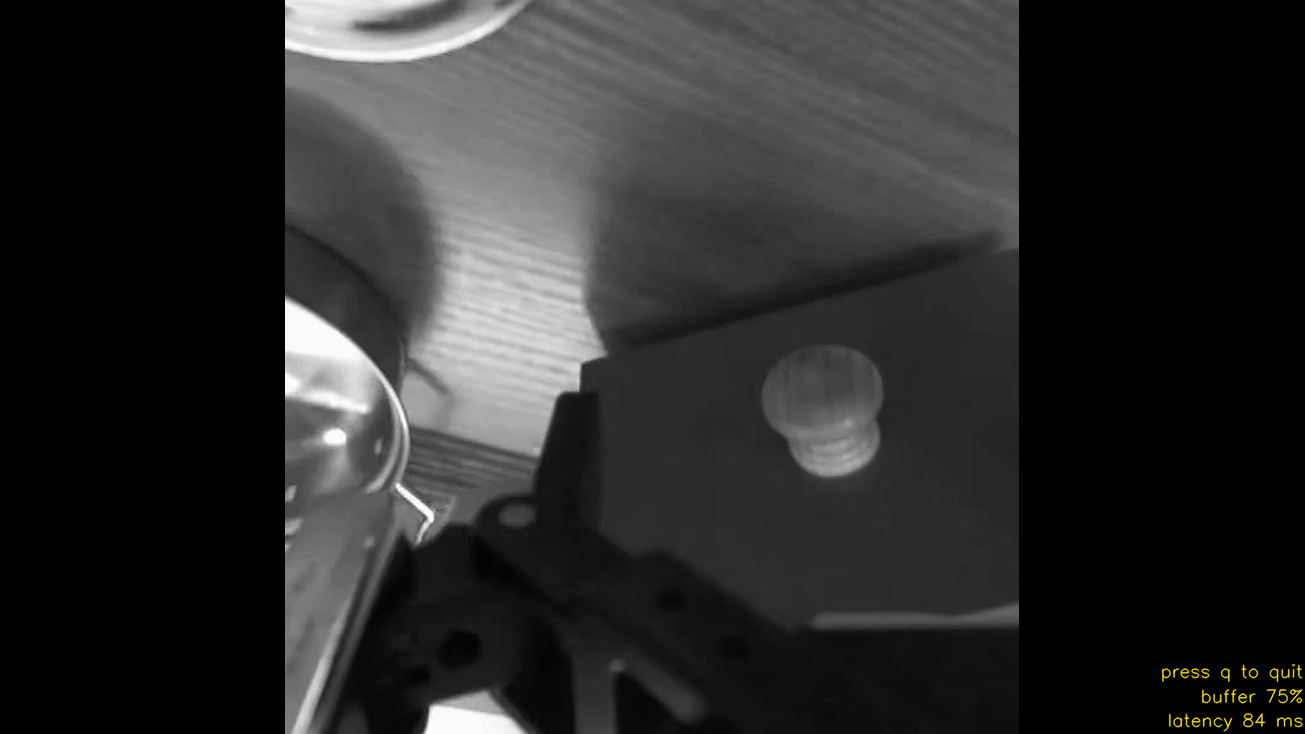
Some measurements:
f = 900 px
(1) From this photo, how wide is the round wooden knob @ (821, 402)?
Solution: That'd be about 2.3cm.
